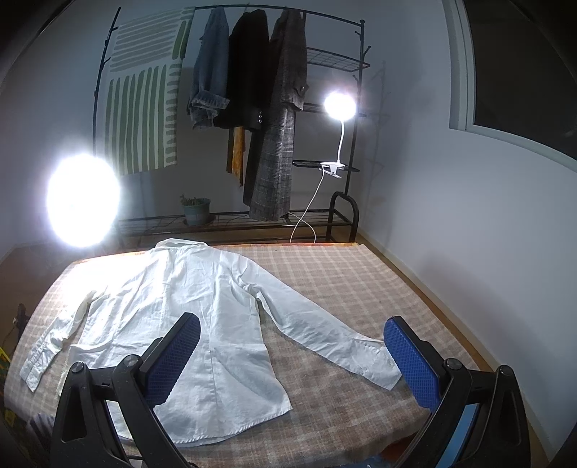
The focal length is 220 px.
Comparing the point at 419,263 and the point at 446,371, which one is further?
the point at 419,263

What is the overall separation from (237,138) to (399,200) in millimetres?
1051

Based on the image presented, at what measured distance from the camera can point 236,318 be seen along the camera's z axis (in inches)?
15.14

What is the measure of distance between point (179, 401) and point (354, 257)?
55.1cm

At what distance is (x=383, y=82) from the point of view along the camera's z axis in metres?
1.207

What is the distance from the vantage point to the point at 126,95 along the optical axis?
71.1 centimetres

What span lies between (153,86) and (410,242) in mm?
1699

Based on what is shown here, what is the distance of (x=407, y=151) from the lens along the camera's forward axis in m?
1.165

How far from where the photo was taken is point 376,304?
44.3 cm

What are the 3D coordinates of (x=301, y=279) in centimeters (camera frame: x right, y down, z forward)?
(3.0, 7.8, 51.7)

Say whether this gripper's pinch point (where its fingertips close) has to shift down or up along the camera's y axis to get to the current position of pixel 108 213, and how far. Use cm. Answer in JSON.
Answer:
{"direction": "up", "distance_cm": 16.3}

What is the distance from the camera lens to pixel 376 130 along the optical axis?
55.96 inches

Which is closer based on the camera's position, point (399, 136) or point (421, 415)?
point (421, 415)

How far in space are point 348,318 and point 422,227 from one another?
99.8cm

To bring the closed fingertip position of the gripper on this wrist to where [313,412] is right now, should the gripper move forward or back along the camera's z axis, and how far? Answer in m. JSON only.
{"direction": "forward", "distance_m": 0.111}

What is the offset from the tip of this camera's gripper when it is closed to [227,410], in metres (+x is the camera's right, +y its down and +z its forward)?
(-0.085, 0.191, 0.109)

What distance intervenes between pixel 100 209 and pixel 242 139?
690 millimetres

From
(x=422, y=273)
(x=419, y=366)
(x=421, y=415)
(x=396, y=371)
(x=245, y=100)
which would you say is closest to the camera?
(x=419, y=366)

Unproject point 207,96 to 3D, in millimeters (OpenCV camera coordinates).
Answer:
(-305, -567, 652)

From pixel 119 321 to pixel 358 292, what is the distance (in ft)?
1.770

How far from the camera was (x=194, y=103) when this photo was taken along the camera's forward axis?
66.2 cm

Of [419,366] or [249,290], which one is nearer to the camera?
[419,366]

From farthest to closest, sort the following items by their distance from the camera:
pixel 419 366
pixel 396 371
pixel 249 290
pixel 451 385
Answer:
pixel 249 290
pixel 396 371
pixel 419 366
pixel 451 385

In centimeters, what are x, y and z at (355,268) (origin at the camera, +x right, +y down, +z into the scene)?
(17.8, 5.8, 57.1)

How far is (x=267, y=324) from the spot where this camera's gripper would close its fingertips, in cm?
28.8

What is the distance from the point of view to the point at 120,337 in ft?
1.054

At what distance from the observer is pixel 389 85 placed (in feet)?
3.809
